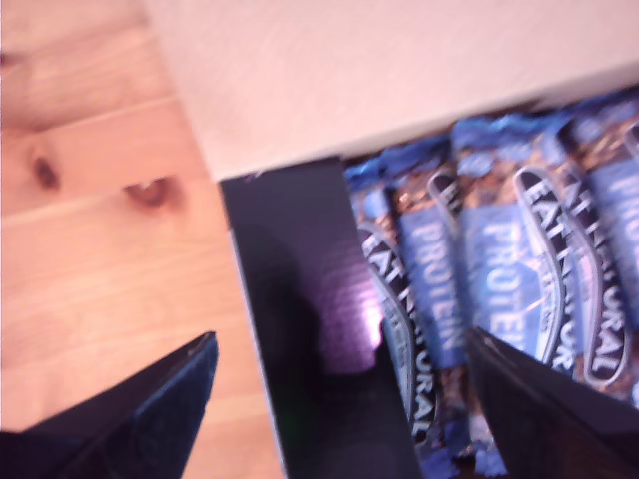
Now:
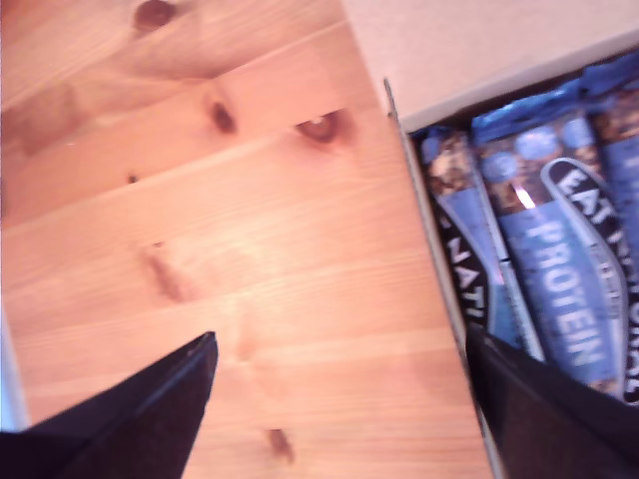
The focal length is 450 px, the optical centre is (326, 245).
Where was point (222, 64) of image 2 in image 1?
[50, 119]
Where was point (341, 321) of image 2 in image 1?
hidden
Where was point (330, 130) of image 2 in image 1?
[159, 194]
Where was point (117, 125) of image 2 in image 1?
out of view
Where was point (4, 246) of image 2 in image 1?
out of view
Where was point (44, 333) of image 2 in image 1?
out of view
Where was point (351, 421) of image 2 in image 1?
out of view
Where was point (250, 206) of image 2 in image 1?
[66, 266]
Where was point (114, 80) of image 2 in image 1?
out of view
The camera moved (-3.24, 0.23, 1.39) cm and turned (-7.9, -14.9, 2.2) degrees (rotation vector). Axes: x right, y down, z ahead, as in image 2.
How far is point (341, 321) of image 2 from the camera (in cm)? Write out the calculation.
In image 1: hidden, so can't triangulate
Estimated depth: about 27.3 cm
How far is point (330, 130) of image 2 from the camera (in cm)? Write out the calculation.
In image 1: (159, 194)
Lens distortion: small
Corrected for the turn = (159, 194) rotated by (7.9, 14.9, -2.2) degrees = (278, 139)
Shift in x = 278 - 330 = -52 px
Pixels from centre = 278 - 326 = -48 px
Depth = (focal length * move right - pixels from centre * move ahead) / shift = (450 * (-3.24) - (-48) * 1.39) / (-52) = (-1458 - (-66.72)) / (-52) = -1391.28 / (-52) = 26.8 cm
